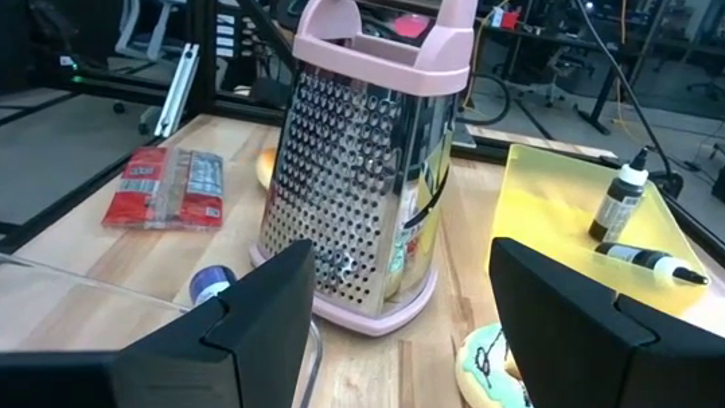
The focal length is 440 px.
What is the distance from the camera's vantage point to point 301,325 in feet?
0.30

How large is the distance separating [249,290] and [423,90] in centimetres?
21.1

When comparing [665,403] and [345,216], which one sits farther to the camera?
[345,216]

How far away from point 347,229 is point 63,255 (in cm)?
24.5

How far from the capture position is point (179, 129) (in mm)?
632

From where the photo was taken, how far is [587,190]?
0.60 meters

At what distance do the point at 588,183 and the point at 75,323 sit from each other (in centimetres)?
59.4

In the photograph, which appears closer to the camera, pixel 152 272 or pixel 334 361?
pixel 334 361

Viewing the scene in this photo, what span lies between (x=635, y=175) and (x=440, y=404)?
1.182ft

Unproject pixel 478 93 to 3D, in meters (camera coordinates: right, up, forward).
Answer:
(1.217, 1.160, 4.538)

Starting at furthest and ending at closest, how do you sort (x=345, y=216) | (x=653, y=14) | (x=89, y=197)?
(x=653, y=14) > (x=89, y=197) > (x=345, y=216)

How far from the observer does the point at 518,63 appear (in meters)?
4.56

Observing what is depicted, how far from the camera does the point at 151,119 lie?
0.65 metres

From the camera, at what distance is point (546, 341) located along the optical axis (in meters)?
0.08

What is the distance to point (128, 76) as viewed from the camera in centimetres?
74.5

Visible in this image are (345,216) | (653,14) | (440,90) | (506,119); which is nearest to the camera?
(440,90)

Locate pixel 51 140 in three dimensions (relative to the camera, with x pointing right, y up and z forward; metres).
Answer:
(-1.726, 0.352, 2.437)

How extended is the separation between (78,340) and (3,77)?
10.996 ft

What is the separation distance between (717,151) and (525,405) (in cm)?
493.7

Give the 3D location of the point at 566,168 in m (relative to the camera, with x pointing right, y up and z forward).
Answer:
(0.282, 0.048, 0.595)

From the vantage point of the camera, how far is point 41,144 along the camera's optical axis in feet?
7.83

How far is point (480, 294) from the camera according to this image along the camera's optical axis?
0.41 metres

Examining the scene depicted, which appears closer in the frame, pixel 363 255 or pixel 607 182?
pixel 363 255
